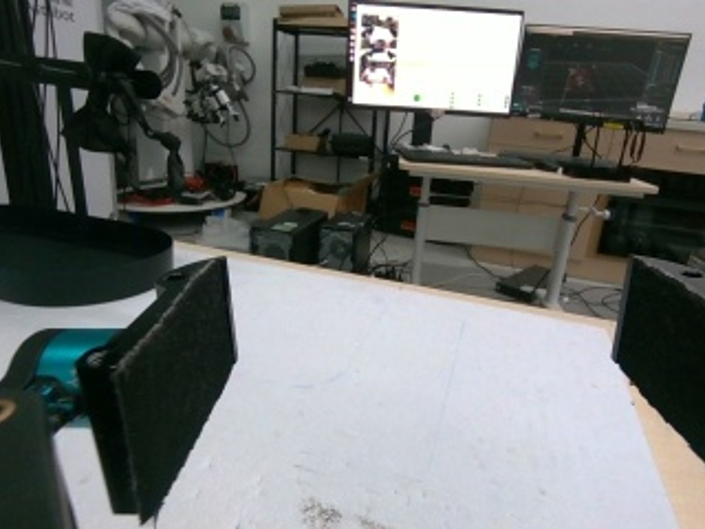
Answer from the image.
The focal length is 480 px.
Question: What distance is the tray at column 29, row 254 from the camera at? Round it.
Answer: 51 centimetres

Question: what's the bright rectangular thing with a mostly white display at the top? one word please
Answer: monitor

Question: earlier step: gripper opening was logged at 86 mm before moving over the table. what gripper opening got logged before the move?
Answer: it was logged at 86 mm.

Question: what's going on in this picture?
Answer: it's a view between two black gripper pads over a mostly bare white tabletop, in a cluttered lab or workshop with equipment in the background.

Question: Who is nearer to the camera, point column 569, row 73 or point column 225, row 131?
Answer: point column 569, row 73

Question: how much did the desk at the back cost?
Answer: i can't tell its price from a photo.

